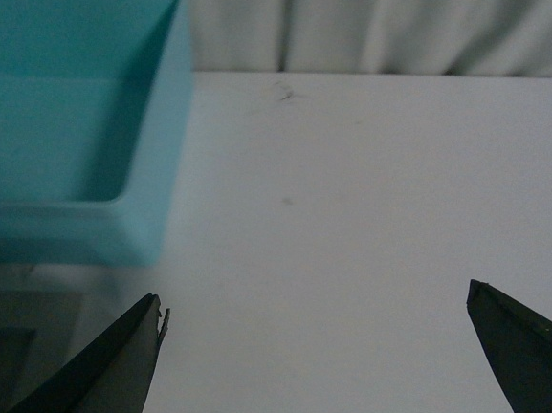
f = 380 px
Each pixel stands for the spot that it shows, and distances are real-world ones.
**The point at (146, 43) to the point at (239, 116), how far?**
11.4 cm

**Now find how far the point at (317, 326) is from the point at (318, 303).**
1.8 cm

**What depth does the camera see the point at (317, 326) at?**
28.4 cm

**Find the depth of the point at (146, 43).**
37.1 cm

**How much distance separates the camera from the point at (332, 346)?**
27.6 cm

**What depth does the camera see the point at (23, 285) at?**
29.1 cm

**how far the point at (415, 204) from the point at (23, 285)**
33.6 cm

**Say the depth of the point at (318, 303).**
29.3 cm

